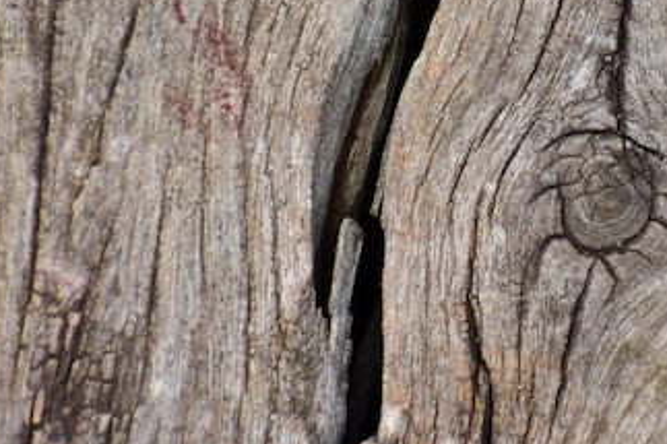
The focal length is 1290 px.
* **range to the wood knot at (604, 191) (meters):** 0.273
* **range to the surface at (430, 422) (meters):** 0.277
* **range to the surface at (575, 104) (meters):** 0.275
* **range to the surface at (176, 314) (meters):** 0.276
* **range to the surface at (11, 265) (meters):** 0.271
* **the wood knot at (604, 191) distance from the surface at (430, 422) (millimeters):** 62
